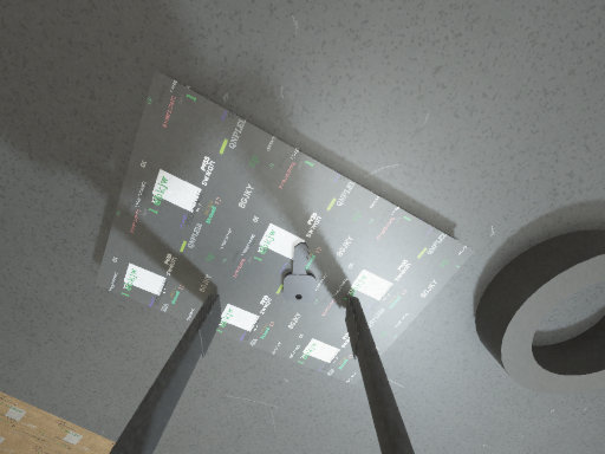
- Report the depth value at the book at (247, 228).
- 130 mm
- How far is the key at (299, 278) from where the picture was taken?
- 138 mm
- Is the surface at (516, 245) less than 70 mm out from the lens?
- nope
- Which object has the greater depth, the surface at (63, 198) or the surface at (319, 400)?
- the surface at (319, 400)
- How long would a straight line from the key at (299, 278) to the book at (247, 228) be?
- 40 mm
